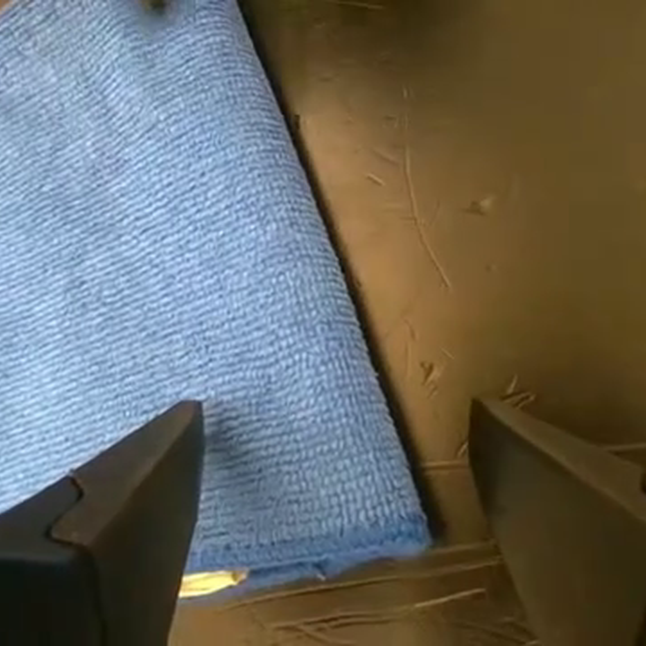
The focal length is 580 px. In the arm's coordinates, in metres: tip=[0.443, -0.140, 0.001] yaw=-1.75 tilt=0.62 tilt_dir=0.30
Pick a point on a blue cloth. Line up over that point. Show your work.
Blue cloth: at (43, 250)
Spot straight below the gripper: (339, 430)
Error right in the picture ≈ -0.066 m
Error up in the picture ≈ 0.041 m
Picture right, in the arm's axes = (cos(yaw), sin(yaw)) = (cos(-1.75), sin(-1.75)) = (-0.178, -0.984)
Picture up, in the arm's axes = (-sin(yaw), cos(yaw)) = (0.984, -0.178)
Move = error right × picture right + error up × picture up = -0.066 × (-0.178, -0.984) + 0.041 × (0.984, -0.178) = (0.052, 0.058) m
New position = tip + move = (0.443, -0.140) + (0.052, 0.058) = (0.495, -0.082) m
Length of the move = √(0.052² + 0.058²) = 0.078 m
Lined up before the move (within 0.02 m)? 0.078 ≥ 0.02, so no
